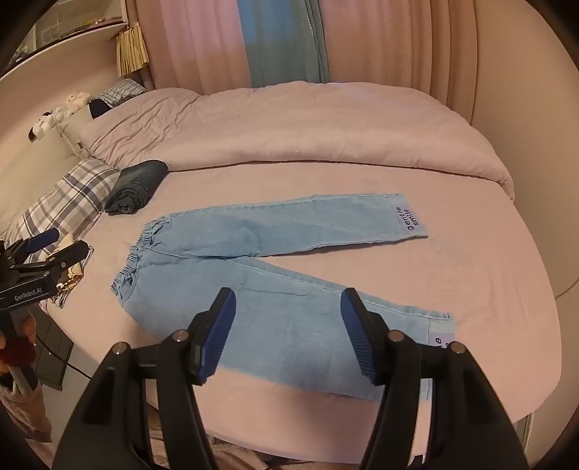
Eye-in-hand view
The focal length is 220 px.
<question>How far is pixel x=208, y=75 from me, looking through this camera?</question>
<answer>Pixel x=208, y=75 sits about 42.8 inches away.</answer>
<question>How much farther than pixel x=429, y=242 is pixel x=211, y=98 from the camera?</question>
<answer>26.1 inches behind.</answer>
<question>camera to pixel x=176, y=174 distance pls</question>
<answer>I'd say 27.3 inches.</answer>
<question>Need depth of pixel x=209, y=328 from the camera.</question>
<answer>It's about 3.3 inches away.</answer>
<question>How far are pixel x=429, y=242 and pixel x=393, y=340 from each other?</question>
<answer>The distance is about 14.9 inches.</answer>
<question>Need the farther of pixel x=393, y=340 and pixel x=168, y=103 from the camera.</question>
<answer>My answer is pixel x=168, y=103.</answer>
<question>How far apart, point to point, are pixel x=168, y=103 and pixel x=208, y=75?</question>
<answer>I get 14.7 inches.</answer>
